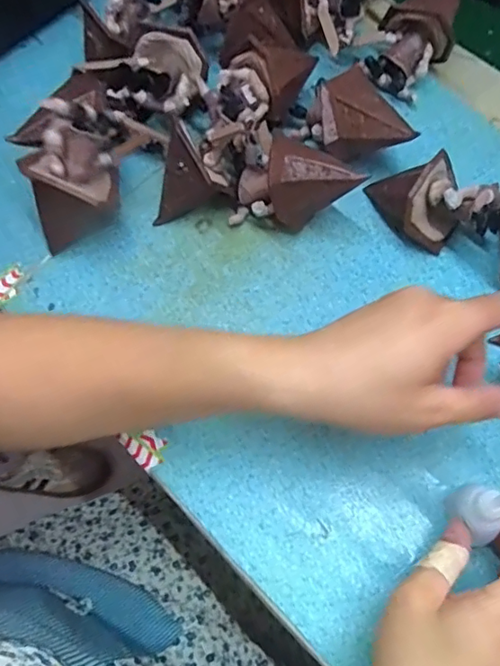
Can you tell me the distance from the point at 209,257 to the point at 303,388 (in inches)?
7.39

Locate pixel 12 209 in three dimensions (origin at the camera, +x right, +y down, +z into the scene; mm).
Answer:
(-183, -93, 450)

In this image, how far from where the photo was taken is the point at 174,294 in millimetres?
406

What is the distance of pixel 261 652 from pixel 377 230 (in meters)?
0.37

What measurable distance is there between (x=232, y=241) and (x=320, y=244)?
6.7 centimetres

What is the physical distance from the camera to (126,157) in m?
0.44

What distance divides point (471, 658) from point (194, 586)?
0.30m

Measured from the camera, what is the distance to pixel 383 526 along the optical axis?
1.035 feet

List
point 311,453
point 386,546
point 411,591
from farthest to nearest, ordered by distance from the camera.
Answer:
point 311,453, point 386,546, point 411,591

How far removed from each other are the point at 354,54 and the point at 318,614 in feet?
1.44

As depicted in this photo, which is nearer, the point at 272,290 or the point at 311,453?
the point at 311,453

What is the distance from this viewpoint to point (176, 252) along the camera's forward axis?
0.42 metres

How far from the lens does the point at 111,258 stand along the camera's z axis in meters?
0.42

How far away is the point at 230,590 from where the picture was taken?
48.5 cm

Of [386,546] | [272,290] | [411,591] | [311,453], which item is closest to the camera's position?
[411,591]

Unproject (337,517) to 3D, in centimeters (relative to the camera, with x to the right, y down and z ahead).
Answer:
(5.5, 11.6, 32.1)

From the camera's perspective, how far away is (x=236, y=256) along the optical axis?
415 mm

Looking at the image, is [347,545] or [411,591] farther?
[347,545]

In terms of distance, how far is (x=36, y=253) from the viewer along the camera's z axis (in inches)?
16.92

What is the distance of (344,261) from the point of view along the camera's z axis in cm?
40.5

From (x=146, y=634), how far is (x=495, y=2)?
66.6 centimetres

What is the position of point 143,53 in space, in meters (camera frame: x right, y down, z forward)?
(-0.079, -0.213, 0.450)
